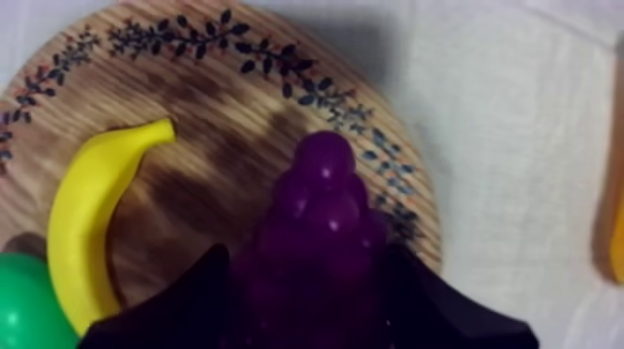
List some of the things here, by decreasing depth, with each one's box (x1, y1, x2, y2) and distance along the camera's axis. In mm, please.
round wooden board: [0, 2, 441, 304], 165 mm
yellow banana: [47, 120, 175, 336], 142 mm

